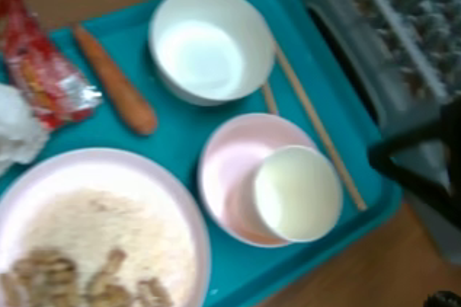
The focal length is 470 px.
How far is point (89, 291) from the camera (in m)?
0.382
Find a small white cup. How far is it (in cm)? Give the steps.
Position in the image: (293, 189)
Edge pixels: (247, 177), (341, 208)
Size in the image = sqrt((341 - 247)**2 + (208 - 177)**2) = 99 px
Real size ~ 8.1 cm
Distance = focal length * real size / size in the image = 470 * 8.1 / 99 = 38.5 cm
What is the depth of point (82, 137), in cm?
43.4
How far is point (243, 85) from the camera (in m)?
0.458
